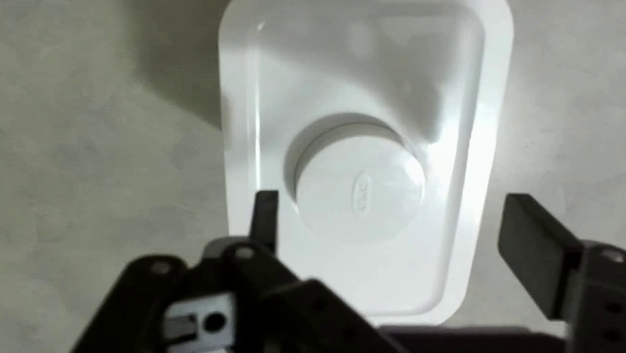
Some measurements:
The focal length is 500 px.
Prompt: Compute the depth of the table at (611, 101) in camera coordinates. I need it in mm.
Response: 368

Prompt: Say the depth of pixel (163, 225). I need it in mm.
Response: 409

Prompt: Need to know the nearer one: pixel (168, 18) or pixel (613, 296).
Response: pixel (613, 296)

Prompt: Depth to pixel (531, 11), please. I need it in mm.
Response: 336

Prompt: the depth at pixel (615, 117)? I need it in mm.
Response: 374

